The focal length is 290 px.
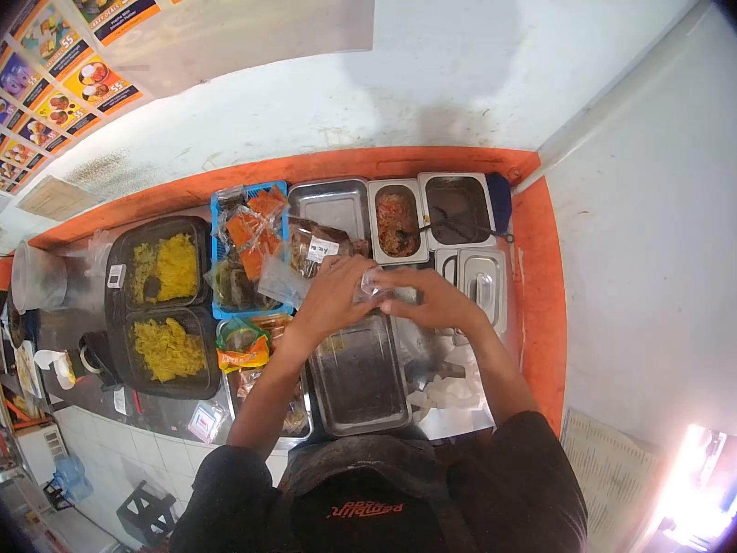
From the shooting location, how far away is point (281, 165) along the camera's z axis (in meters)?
0.541

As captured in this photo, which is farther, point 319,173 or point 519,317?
point 519,317

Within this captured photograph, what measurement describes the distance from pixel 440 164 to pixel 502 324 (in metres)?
0.378

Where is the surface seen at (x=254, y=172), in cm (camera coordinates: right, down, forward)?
(-25.1, -22.4, 55.5)

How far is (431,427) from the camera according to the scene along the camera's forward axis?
1.949 meters

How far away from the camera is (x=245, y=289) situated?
23.61 inches

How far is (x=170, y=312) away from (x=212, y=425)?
31.7cm

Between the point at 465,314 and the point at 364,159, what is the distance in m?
0.384

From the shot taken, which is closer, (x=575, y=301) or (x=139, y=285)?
(x=575, y=301)

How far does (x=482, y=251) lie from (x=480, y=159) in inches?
8.46

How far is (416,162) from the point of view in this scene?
1.936 ft

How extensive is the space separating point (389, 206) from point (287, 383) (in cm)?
41.9

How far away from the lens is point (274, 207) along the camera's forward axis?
0.593m

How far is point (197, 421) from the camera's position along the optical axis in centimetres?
59.0

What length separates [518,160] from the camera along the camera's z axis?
0.564m

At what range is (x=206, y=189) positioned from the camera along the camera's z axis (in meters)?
0.581

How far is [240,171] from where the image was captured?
0.541 m

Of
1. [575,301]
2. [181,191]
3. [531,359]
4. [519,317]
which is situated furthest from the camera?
[519,317]

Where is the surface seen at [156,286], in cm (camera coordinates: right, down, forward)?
(-54.5, 2.9, 58.1)

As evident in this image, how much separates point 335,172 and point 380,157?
12.5cm

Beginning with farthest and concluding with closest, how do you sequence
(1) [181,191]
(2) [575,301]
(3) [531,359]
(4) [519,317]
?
(4) [519,317] > (3) [531,359] > (1) [181,191] > (2) [575,301]

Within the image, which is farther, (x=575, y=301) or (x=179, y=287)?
(x=179, y=287)

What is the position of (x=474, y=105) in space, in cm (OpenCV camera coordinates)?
(17.0, -27.4, 37.5)
